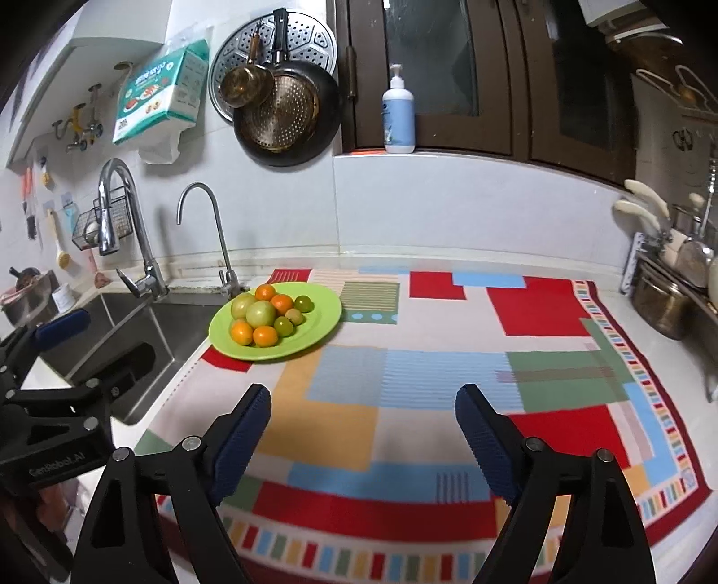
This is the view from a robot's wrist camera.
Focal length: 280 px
Compute the depth of pixel (298, 319) in camera coordinates. Answer in centimetres.
Around 41.5cm.
How far into the scene is pixel (584, 323), counting from the camera? Answer in centimetres.
38.8cm or so.
How far off is pixel (362, 111) from whoever took this picture? Answer in centimetres.
About 47.1cm from the camera.
